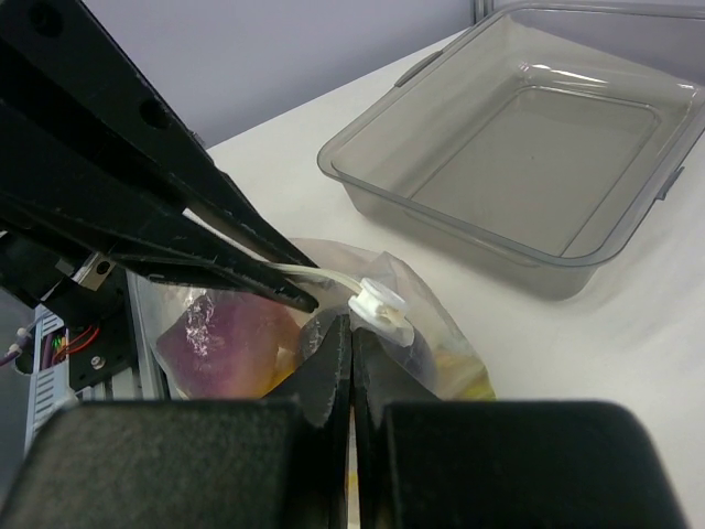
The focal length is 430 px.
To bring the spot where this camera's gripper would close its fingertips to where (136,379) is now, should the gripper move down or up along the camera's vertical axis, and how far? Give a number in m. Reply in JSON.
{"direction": "down", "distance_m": 0.091}

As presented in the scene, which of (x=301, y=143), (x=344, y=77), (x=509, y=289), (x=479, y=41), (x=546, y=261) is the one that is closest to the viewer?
(x=546, y=261)

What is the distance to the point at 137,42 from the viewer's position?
0.60 m

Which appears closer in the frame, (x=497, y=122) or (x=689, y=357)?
(x=689, y=357)

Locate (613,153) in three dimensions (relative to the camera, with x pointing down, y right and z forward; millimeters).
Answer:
(-132, 293, 489)

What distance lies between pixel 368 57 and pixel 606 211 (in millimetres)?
526

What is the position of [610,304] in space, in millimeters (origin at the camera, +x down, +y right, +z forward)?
(31, 220, 371)

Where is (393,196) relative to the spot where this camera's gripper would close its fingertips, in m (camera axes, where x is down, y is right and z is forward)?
(-0.087, 0.036, 0.254)

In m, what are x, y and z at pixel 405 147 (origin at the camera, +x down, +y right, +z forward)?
(-0.154, 0.062, 0.543)

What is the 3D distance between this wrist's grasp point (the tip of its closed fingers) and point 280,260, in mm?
35

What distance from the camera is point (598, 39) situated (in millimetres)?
557

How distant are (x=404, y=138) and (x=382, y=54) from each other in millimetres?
340

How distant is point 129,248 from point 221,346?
0.07 m

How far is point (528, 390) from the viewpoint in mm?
339

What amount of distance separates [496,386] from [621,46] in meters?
0.48

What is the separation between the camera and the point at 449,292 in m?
0.41

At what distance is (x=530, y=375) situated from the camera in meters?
0.35

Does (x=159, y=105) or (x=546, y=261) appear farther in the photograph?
(x=546, y=261)

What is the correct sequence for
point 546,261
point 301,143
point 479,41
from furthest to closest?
point 301,143
point 479,41
point 546,261

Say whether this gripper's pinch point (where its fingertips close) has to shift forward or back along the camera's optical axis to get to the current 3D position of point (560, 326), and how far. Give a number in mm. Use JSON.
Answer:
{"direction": "forward", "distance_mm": 219}

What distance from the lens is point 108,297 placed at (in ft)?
1.56

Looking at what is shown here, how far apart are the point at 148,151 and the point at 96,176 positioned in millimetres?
16

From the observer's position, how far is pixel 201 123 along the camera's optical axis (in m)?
0.71

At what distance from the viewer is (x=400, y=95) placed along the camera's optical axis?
0.51 metres

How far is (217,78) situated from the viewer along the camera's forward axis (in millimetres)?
684

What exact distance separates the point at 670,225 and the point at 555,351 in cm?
18.3

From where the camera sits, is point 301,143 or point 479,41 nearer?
point 479,41
